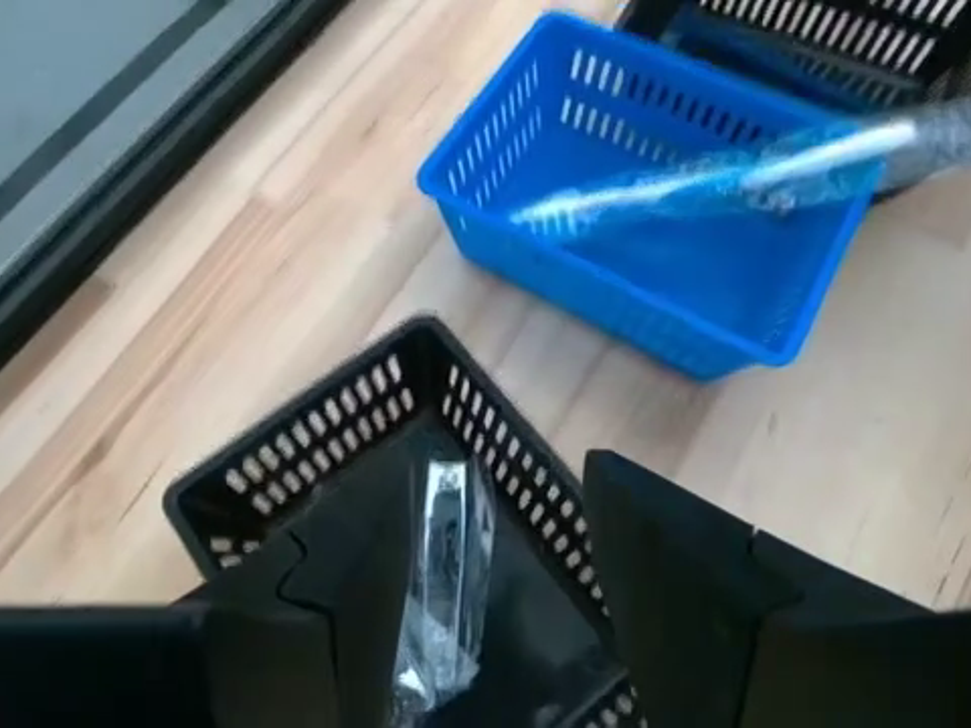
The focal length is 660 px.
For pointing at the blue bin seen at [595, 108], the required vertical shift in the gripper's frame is up.
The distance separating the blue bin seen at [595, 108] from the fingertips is 253 mm.
